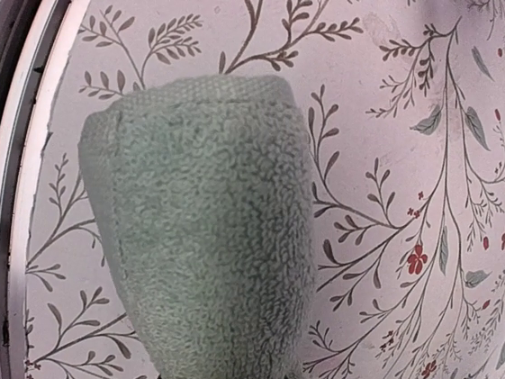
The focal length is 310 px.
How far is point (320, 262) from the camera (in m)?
0.129
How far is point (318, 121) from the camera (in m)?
0.120
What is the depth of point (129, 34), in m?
0.106
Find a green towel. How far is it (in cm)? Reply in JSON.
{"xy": [197, 166], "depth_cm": 5.7}
